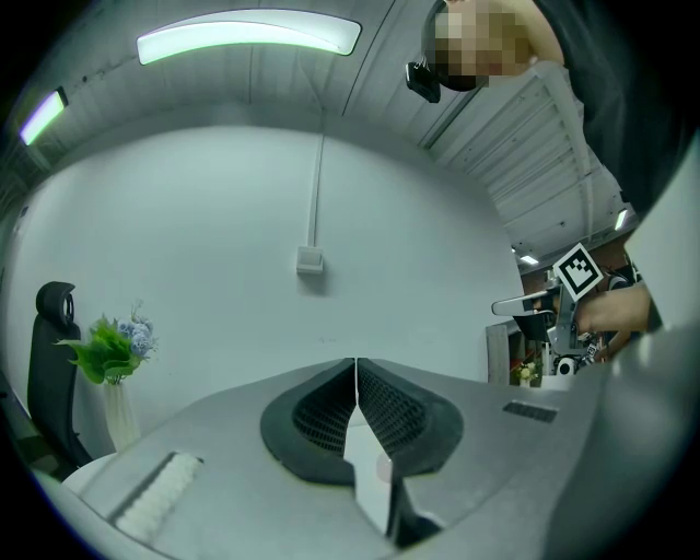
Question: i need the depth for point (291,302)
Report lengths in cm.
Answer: Around 52.6 cm.

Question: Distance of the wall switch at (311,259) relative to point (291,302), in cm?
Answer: Around 15.7 cm.

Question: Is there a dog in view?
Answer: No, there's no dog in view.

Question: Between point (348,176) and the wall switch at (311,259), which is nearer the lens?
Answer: The wall switch at (311,259).

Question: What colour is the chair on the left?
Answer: The chair on the left is black.

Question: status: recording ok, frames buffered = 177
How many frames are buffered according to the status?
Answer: The status shows 177 frames buffered.

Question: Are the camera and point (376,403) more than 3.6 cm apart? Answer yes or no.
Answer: Yes.

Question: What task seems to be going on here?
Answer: Someone operating hand-held grippers, exact task unclear

